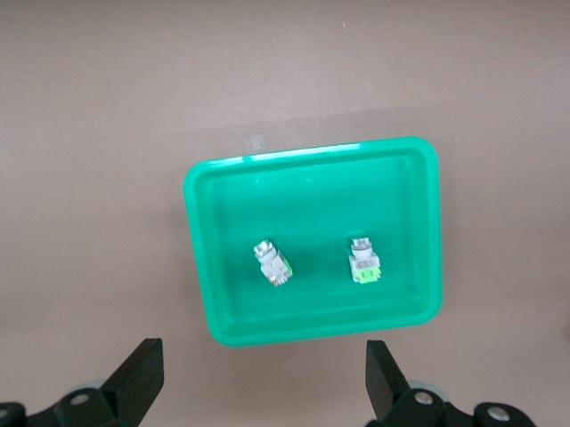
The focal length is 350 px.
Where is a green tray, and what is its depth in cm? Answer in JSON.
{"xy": [312, 191], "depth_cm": 47.3}
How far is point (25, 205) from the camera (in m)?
0.470
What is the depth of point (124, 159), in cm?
45.9
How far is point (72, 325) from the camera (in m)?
0.511
